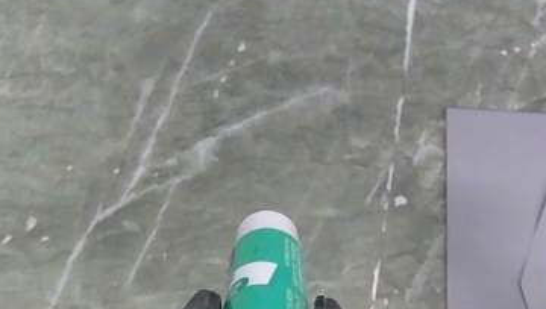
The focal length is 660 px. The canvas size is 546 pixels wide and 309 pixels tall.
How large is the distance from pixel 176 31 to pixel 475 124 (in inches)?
7.46

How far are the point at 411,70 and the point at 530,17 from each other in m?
0.10

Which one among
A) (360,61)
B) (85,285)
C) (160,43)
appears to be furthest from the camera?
(360,61)

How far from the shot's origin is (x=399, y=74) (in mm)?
398

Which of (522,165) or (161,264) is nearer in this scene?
(161,264)

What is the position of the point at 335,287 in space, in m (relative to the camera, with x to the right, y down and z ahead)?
(0.037, 0.077, 0.373)

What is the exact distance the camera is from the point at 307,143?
37.6 centimetres

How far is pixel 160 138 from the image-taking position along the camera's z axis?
1.149 feet

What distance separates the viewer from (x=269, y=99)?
0.37 metres

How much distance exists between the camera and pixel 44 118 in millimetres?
334

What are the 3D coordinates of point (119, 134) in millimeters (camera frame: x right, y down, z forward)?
(-79, -10, 344)

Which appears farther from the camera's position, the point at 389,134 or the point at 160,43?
the point at 389,134

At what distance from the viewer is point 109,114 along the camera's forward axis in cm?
34.4

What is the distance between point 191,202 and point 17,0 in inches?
5.14

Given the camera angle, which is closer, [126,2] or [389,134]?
[126,2]

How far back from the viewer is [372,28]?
395 millimetres

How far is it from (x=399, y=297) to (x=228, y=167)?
0.13m

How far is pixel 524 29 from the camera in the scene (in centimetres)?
42.9

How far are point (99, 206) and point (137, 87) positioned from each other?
6.5 cm

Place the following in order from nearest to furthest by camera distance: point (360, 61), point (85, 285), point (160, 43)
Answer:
point (85, 285) → point (160, 43) → point (360, 61)

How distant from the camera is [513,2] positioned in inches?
16.89

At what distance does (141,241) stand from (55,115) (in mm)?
76

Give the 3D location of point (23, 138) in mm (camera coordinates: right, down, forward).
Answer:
(-122, -7, 330)
